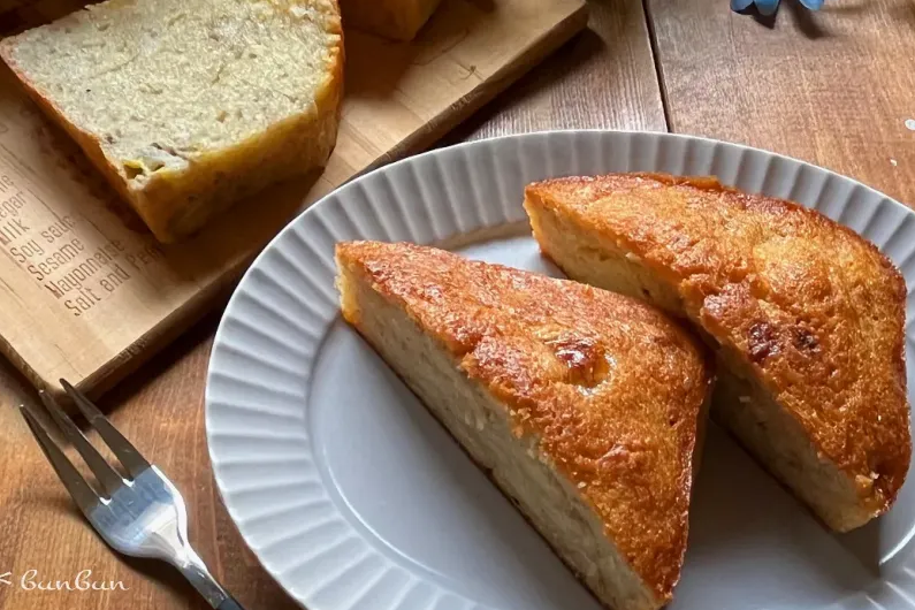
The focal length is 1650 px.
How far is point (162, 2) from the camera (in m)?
0.474
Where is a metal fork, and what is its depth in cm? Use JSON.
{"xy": [164, 535], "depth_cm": 37.0}
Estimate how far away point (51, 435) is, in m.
0.395
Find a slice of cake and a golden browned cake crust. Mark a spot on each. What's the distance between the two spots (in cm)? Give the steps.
Slice of cake: pixel (549, 402), depth ~ 35.6 cm
Golden browned cake crust: pixel (772, 303), depth ~ 37.1 cm
Difference in the image plane ~ 5.6 cm
Depth difference = 37.1 - 35.6 = 1.5 cm
Distance = sqrt(difference in the image plane**2 + depth difference**2) = sqrt(5.6**2 + 1.5**2) = 5.8 cm
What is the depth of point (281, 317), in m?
0.395
